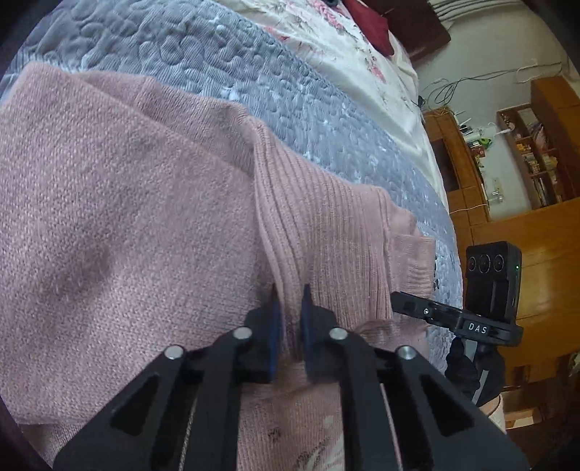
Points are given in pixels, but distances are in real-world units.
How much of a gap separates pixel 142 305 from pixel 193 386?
3.9 centimetres

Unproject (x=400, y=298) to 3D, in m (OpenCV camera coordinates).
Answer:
(0.104, 0.058, 0.189)

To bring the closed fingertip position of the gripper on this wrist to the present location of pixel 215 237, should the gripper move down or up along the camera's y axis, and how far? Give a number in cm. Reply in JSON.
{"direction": "up", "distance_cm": 3.5}

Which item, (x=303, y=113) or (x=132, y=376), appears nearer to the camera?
(x=132, y=376)

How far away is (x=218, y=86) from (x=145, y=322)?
172 millimetres

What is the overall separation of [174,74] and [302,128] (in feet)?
0.46

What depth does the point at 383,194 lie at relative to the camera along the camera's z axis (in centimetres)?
24.6

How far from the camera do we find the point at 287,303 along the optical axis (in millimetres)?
114

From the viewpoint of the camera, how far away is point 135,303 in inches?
2.85

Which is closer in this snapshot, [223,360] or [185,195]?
[223,360]

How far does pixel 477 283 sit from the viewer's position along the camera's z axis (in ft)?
0.64

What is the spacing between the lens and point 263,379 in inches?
2.52

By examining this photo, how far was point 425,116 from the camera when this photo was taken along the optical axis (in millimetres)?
1691

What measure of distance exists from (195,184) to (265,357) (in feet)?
0.28

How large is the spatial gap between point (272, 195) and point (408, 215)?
0.812 ft

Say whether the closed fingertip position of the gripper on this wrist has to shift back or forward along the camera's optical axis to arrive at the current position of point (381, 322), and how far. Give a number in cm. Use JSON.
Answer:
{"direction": "forward", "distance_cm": 6.3}

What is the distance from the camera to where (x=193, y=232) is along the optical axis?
0.319 feet

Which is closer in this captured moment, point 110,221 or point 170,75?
point 110,221

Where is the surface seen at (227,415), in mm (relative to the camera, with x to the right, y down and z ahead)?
(-17, 46, 42)

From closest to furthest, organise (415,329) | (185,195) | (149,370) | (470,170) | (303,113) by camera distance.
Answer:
(149,370), (185,195), (303,113), (415,329), (470,170)

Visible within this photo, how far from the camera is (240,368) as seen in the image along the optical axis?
0.06 m

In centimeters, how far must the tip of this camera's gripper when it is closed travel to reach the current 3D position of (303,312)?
3.3

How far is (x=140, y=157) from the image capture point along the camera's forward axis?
0.08 metres

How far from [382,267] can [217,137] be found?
17.8 cm

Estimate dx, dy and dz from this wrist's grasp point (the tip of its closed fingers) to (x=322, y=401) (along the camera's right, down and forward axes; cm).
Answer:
(2.4, 9.0, 0.4)

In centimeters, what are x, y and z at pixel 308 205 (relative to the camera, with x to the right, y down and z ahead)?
(1.1, -2.1, 14.1)

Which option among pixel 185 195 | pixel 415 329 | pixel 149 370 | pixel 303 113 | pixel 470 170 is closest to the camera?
pixel 149 370
